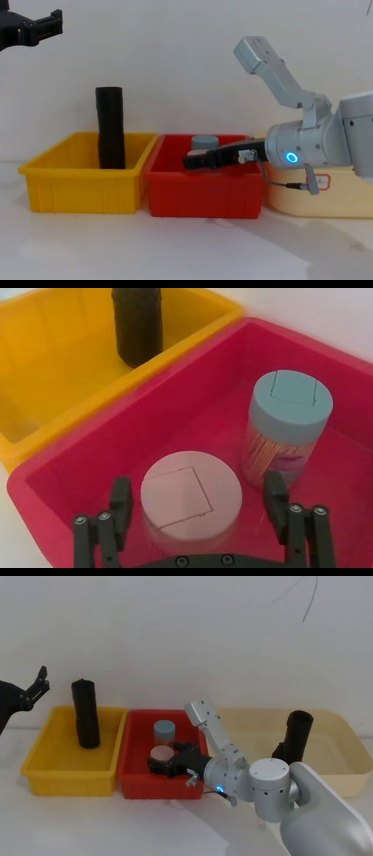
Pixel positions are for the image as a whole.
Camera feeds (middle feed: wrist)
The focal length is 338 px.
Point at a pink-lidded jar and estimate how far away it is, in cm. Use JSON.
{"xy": [191, 494], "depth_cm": 16.0}
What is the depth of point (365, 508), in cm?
24.1
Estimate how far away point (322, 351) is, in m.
0.265
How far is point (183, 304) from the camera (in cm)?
33.8
